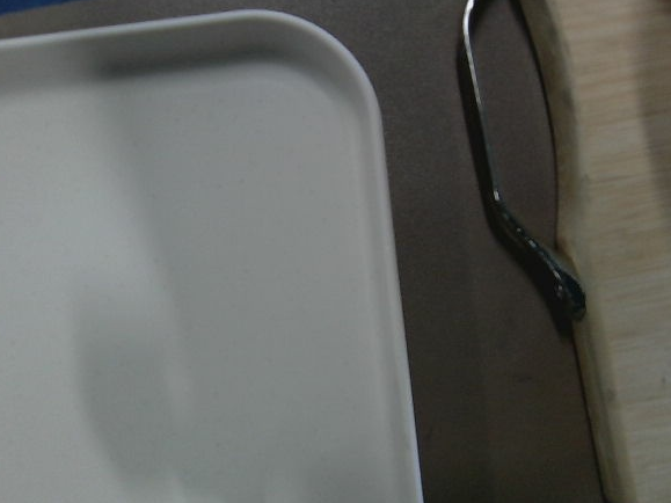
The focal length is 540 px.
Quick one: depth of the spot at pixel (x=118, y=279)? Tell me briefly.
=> 6.2 in or so.
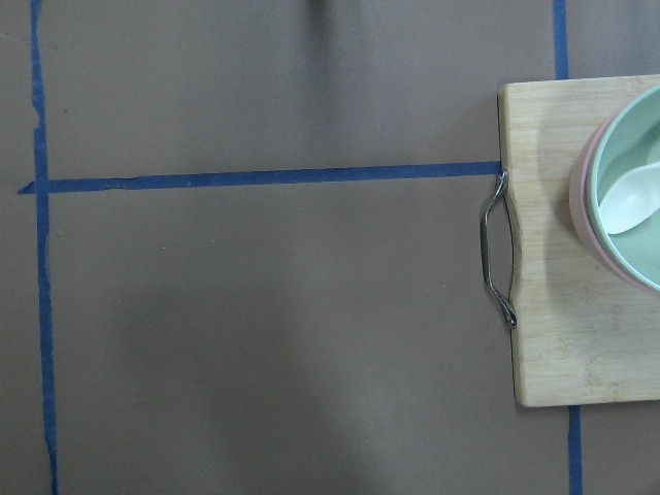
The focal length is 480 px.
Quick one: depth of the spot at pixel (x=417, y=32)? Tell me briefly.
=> 14.3 in or so.
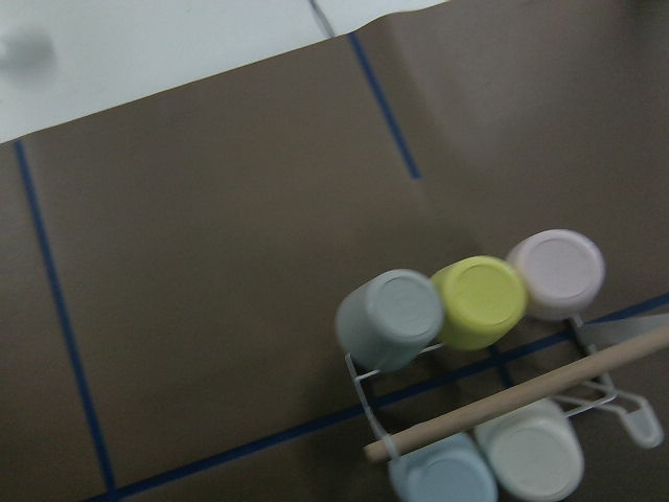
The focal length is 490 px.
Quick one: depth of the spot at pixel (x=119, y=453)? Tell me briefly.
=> 18.7 in or so.
